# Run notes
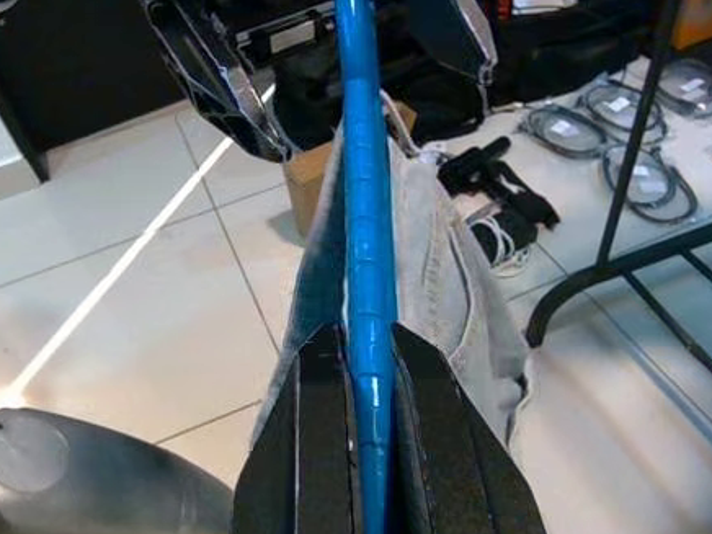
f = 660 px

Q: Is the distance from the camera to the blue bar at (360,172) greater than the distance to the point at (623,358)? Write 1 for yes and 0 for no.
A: 0
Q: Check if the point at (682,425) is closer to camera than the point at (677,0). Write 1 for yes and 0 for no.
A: 0
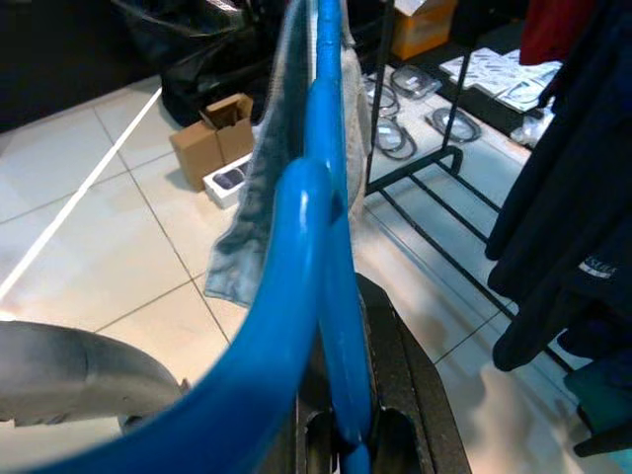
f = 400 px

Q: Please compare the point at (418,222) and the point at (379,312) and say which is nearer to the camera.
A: Pretty sure it's the point at (379,312).
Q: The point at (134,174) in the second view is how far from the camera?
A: Estimated at 145cm.
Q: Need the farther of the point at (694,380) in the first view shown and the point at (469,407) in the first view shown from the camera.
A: It's the point at (694,380) in the first view shown.
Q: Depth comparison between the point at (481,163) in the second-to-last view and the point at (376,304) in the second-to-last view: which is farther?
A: Looks like the point at (481,163) in the second-to-last view.
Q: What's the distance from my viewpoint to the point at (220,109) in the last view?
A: It's about 125cm away.
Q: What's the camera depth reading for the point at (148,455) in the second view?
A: 6cm, roughly.
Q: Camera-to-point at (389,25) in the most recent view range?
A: It's 78cm away.
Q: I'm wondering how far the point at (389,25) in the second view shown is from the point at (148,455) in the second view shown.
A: Best guess: 86cm.
